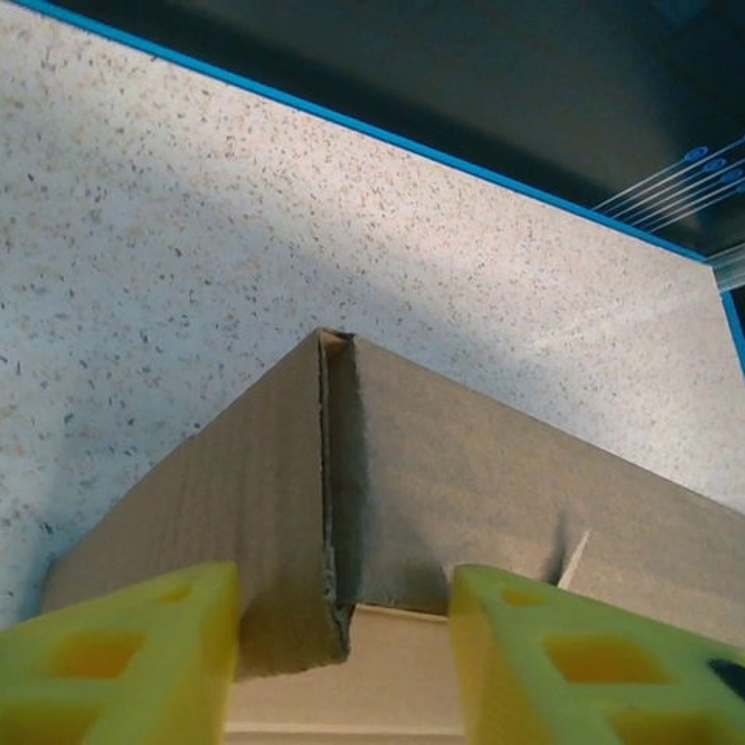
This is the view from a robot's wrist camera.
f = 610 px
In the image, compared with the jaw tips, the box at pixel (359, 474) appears higher.
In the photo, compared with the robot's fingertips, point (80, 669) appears lower.
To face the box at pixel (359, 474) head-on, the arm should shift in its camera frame up.
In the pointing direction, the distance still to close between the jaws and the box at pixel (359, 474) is 1 centimeter.
